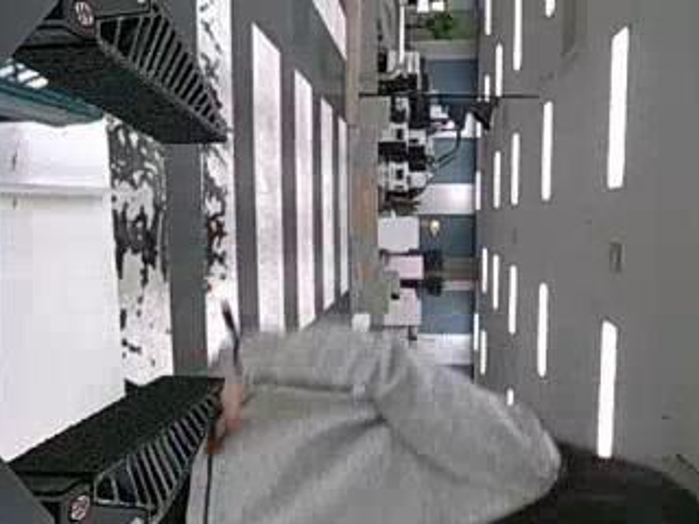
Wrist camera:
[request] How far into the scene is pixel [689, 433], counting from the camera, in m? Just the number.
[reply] 2.64
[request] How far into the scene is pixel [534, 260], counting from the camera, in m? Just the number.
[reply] 6.93
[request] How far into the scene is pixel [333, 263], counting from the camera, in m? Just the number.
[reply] 5.60
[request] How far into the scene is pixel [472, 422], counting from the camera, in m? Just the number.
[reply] 0.71
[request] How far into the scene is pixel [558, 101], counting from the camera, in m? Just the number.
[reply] 5.64
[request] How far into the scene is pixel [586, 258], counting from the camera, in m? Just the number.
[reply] 4.54
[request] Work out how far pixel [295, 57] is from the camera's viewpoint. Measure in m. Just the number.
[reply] 4.03
